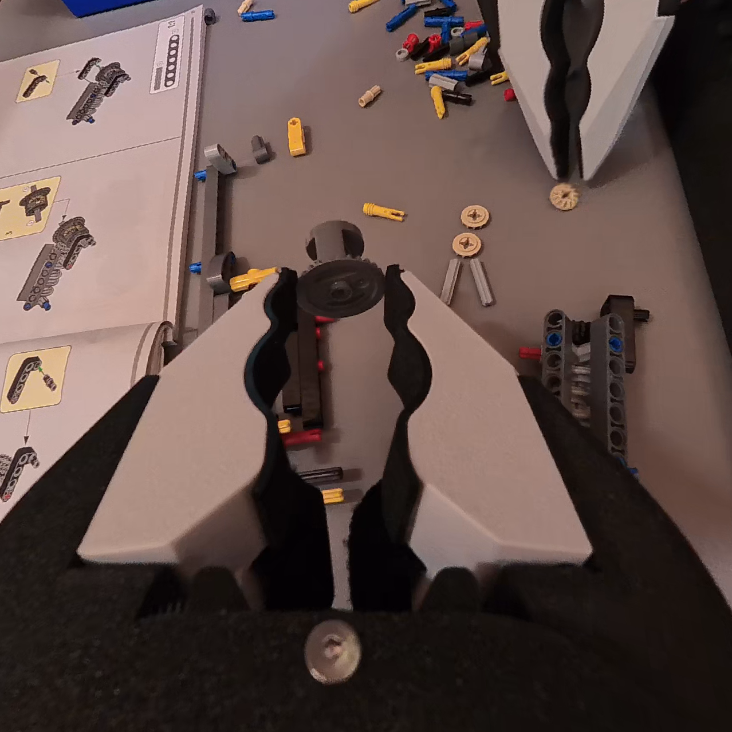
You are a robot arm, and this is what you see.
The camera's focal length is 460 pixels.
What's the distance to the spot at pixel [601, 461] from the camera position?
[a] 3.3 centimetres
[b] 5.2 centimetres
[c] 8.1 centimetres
c

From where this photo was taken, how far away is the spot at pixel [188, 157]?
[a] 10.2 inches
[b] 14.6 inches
a

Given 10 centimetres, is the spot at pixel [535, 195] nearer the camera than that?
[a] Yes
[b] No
b

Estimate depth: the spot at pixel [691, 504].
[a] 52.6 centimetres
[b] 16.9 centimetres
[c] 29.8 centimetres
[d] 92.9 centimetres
b

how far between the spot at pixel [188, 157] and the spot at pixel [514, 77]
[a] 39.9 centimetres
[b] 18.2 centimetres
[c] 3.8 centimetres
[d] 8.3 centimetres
b

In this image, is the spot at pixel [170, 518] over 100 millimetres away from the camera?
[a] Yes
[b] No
b

